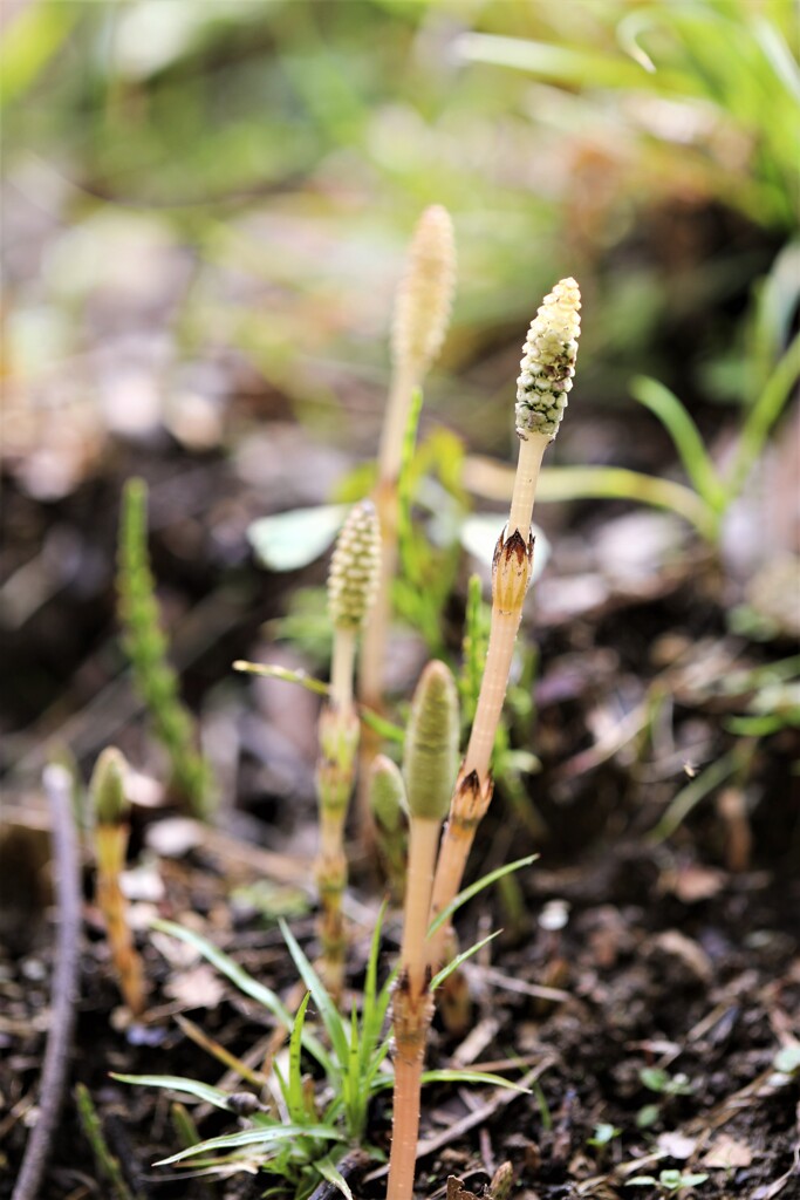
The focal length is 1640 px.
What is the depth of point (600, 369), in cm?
45.9
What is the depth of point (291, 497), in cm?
43.7
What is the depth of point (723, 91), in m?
0.38
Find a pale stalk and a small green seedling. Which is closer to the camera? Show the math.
Pale stalk: at (485, 710), depth ≈ 23.9 cm
Small green seedling: at (155, 656), depth ≈ 34.0 cm
Compare the depths: 23.9 < 34.0
Answer: pale stalk
